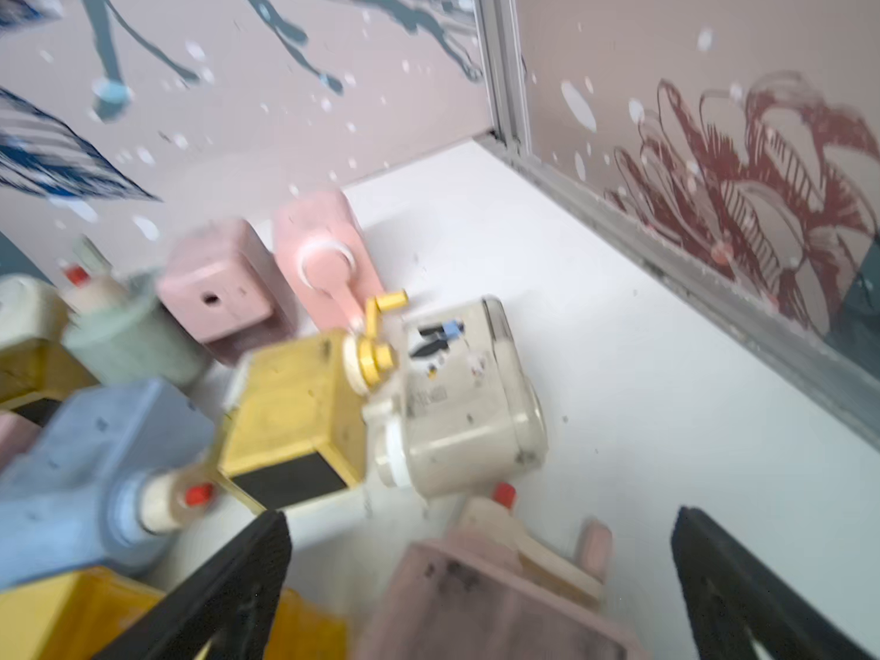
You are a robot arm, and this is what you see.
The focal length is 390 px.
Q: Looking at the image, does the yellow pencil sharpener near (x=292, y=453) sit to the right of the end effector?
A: nope
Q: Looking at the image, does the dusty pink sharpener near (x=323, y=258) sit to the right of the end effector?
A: nope
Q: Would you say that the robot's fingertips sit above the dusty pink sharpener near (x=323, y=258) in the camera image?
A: nope
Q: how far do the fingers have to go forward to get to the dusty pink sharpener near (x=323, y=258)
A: 17 centimeters
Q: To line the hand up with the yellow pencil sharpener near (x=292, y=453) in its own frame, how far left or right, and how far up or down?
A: left 9 centimeters; down 5 centimeters
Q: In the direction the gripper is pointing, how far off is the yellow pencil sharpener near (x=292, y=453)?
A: 7 centimeters
